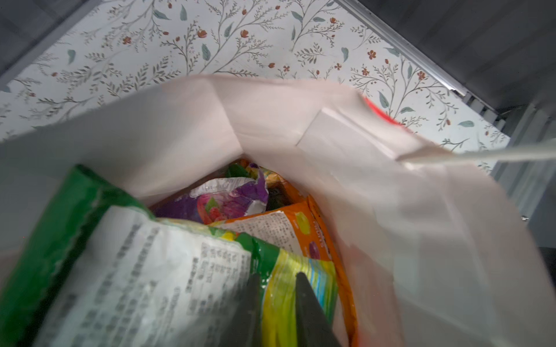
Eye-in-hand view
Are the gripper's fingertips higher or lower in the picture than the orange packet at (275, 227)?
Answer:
The gripper's fingertips are lower in the picture.
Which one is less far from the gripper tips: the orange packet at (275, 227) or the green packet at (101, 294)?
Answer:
The orange packet is nearest.
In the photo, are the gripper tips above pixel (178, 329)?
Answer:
Yes.
